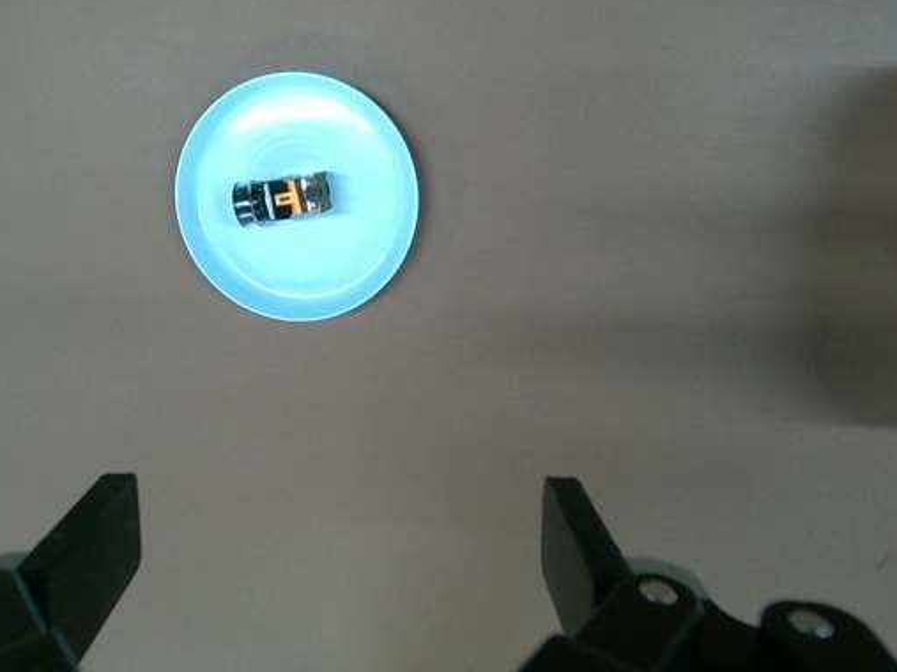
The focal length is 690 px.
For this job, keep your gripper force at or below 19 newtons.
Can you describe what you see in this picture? A small black and orange object sits on a light blue plate on a plain grayish-brown surface, with black gripper fingers at the bottom of the view.
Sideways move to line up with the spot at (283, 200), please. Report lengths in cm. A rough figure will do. 6cm to the left
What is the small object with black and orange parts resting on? A light blue plate.
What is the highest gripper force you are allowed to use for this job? The highest gripper force I may use is 19 newtons.
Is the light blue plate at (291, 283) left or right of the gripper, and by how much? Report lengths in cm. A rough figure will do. 6cm to the left
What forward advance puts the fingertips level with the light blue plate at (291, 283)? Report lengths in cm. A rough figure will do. about 37cm
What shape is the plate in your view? Round.
